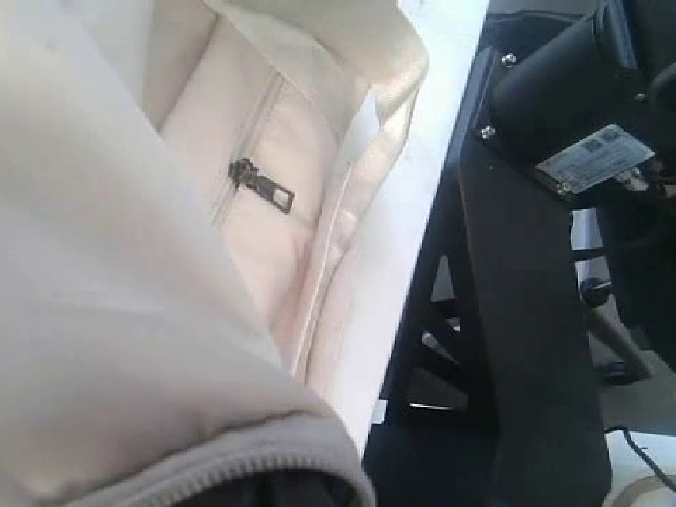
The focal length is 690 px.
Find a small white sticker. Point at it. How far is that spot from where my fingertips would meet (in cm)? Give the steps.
Where the fingertips would meet: at (261, 490), depth ≈ 12.0 cm
Small white sticker: at (583, 152), depth ≈ 45.8 cm
Ahead = object depth − fingertip depth = 45.8 − 12.0 = 33.8 cm
Right of the fingertips ≈ 21.6 cm
Down from the fingertips ≈ -13.3 cm
Total distance = √(ahead² + right² + down²) = √(33.8² + 21.6² + (-13.3)²) = 42.3 cm
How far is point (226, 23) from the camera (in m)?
0.288
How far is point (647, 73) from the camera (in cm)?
38.7
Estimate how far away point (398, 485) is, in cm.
51.4
